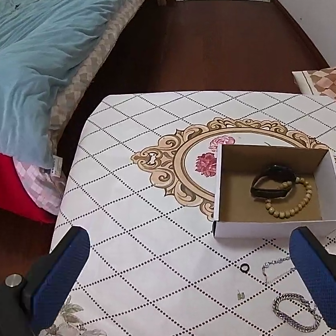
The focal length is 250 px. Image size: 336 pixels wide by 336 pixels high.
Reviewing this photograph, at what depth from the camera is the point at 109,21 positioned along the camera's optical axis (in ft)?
2.653

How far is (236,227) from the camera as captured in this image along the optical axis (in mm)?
296

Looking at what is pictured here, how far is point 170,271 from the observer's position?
0.325 meters

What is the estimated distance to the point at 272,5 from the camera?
73.07 inches

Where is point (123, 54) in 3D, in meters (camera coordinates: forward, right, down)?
(1.496, -0.310, -0.748)

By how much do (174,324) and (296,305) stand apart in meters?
0.167

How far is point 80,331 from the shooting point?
28.1 cm

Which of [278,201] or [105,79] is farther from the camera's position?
[105,79]

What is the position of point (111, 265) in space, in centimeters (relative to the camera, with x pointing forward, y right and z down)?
(33.8, -8.5, 14.4)

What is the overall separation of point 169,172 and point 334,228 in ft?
0.909

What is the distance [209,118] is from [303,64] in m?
1.217

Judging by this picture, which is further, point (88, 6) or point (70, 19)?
point (88, 6)

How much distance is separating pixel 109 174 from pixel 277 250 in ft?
0.990

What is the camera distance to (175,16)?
178.6 centimetres

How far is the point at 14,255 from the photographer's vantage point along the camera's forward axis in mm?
812

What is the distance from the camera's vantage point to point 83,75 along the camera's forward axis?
65.5 cm

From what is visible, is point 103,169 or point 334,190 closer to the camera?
point 334,190
